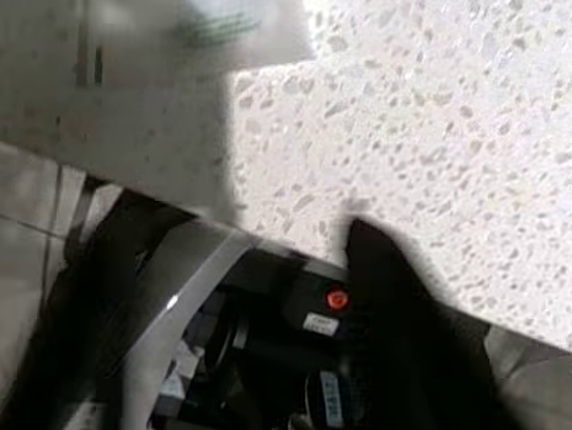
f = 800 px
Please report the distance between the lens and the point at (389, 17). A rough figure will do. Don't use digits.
twenty-five centimetres
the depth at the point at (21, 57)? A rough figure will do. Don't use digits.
twenty-three centimetres
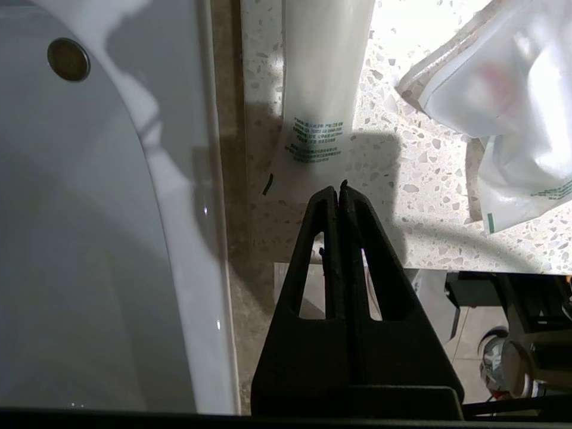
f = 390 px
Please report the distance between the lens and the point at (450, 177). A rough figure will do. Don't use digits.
seventeen centimetres
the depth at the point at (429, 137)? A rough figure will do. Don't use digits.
sixteen centimetres
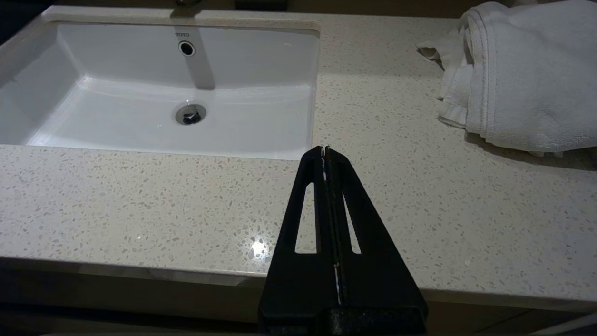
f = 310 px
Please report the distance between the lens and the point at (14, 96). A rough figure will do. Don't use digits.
forty-six centimetres
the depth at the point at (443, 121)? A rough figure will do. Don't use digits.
thirty-one centimetres
